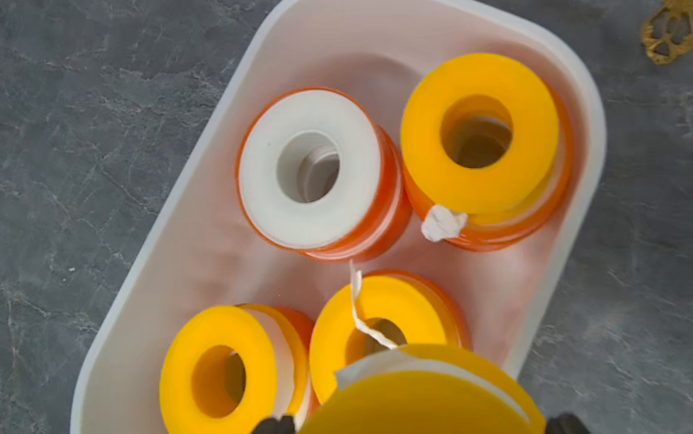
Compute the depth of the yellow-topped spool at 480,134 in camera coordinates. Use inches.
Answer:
7.1
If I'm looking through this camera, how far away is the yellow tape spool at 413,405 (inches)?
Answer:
3.3
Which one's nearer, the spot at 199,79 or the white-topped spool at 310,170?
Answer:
white-topped spool at 310,170
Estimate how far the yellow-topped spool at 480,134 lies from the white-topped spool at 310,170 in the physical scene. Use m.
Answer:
0.087
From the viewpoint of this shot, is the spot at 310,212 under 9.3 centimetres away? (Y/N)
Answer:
N
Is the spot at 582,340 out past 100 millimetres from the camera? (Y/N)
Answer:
Y
